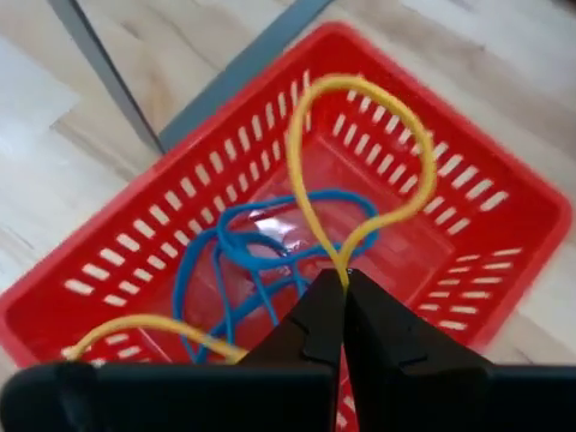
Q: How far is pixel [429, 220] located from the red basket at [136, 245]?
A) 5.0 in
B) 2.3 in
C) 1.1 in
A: A
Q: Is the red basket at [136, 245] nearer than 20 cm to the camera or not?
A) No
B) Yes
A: B
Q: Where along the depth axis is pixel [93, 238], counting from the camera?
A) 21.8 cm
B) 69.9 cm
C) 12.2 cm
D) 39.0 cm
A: C
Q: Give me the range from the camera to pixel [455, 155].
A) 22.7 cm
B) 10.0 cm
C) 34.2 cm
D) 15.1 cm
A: D
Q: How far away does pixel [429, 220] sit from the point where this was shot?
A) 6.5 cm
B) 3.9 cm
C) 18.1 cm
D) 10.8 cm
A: C
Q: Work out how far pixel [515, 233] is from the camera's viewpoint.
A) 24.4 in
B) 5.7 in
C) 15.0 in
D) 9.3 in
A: B
